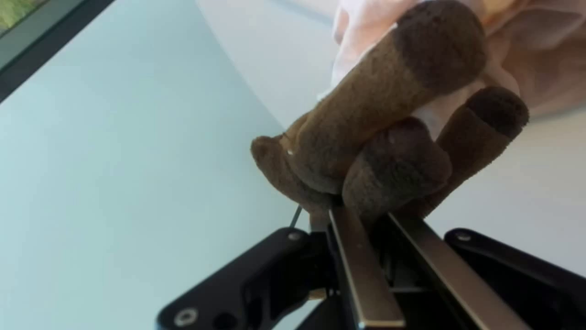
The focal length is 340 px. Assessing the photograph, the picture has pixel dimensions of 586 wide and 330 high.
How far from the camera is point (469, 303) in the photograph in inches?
3.07

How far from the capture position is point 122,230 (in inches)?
28.68

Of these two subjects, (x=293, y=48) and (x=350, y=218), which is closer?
(x=350, y=218)

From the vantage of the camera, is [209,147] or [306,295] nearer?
[306,295]

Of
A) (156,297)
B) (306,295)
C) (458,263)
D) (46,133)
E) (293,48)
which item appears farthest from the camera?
(46,133)

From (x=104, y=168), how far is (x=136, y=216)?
15.4 centimetres

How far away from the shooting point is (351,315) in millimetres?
79

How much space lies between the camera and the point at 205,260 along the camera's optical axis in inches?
27.44

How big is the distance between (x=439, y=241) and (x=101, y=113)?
3.053 feet

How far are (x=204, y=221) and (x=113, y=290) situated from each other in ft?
0.72

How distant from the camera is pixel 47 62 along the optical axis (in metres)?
0.93

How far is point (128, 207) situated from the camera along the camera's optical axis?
74.8cm

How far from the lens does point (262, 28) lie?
330 millimetres

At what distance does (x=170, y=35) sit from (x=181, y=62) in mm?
109

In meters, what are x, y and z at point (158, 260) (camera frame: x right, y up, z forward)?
(-0.284, -0.195, 0.701)

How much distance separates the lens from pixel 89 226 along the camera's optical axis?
2.408 feet

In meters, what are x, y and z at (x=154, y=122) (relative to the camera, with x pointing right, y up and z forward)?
(-0.348, 0.111, 0.836)

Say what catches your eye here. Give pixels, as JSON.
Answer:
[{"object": "brown plush toy", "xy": [366, 114]}]
